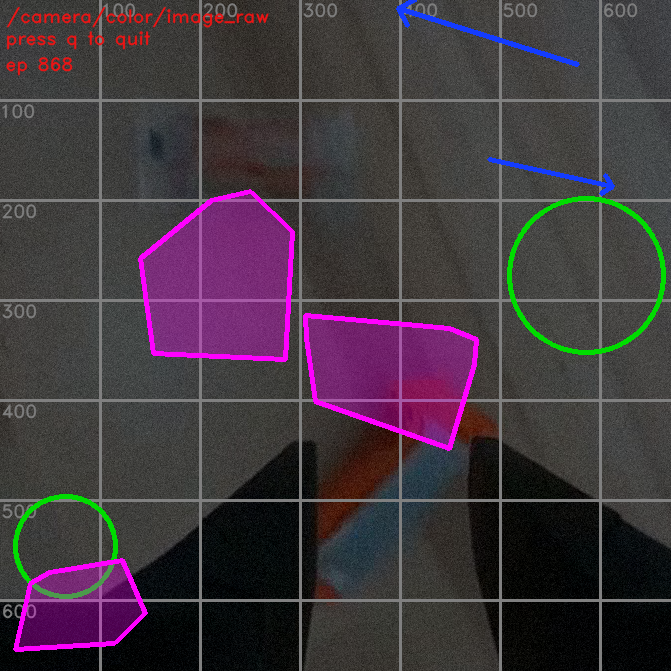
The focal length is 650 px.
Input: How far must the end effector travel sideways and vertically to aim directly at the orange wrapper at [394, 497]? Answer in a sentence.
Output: Move 15 millimeters right and 60 millimeters down.
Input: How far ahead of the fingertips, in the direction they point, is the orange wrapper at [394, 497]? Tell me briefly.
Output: Approximately 84 millimeters.
